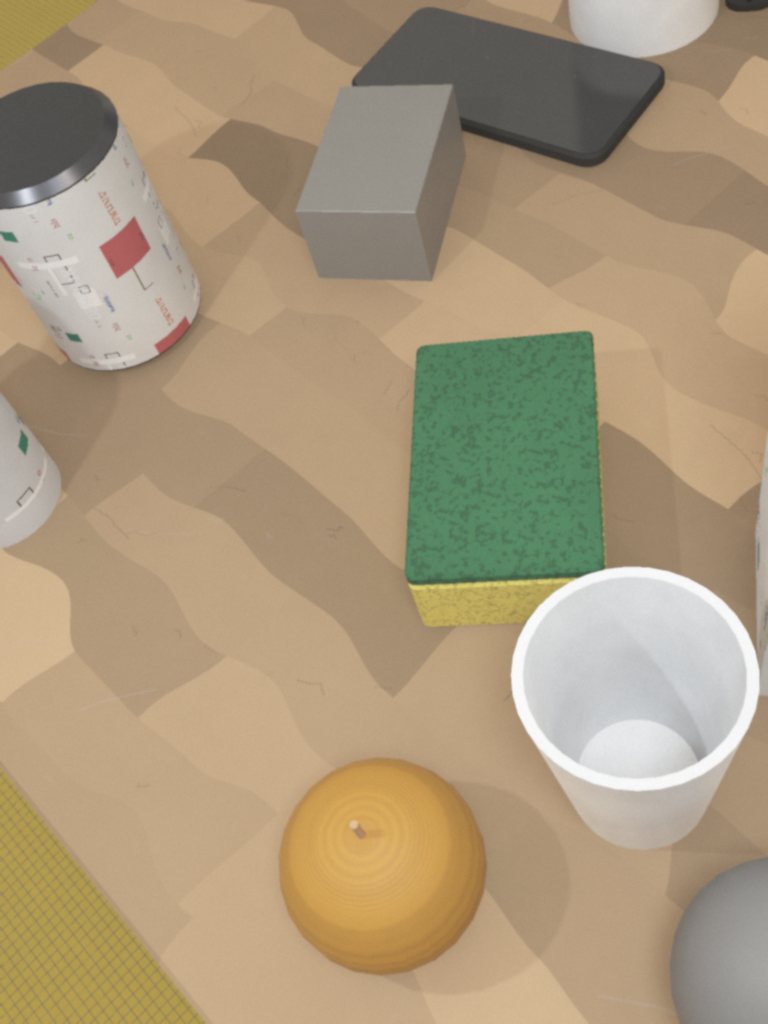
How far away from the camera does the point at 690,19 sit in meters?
0.57

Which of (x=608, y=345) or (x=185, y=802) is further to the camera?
(x=608, y=345)

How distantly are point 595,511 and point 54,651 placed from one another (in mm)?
223

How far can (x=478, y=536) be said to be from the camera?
16.11 inches

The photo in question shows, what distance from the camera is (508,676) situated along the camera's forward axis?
0.42 m

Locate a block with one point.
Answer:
(383, 183)

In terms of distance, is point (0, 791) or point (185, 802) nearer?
point (185, 802)

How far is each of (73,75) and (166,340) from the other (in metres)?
0.24

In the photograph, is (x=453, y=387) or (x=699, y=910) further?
(x=453, y=387)

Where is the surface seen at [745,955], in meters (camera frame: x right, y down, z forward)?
(0.093, 0.114, 0.298)

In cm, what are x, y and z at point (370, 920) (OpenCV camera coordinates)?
(-0.4, 11.7, 33.3)

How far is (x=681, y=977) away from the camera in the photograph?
0.31m

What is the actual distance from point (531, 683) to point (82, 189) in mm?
270

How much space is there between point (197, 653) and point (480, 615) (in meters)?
0.11

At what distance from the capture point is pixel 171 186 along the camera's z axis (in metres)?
0.61

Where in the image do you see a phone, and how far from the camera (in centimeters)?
(521, 83), 58.2 centimeters

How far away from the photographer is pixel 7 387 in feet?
1.81

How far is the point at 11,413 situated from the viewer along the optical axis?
47.7 cm

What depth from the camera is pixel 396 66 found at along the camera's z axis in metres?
0.61
